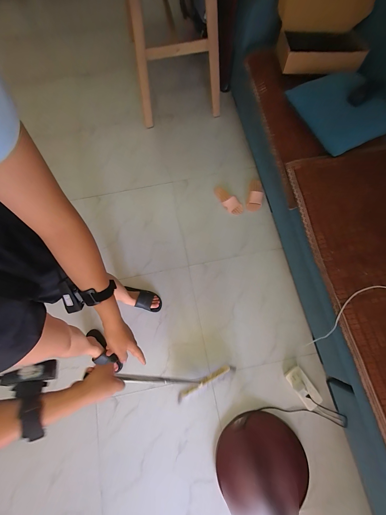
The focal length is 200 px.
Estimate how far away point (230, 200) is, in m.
1.314
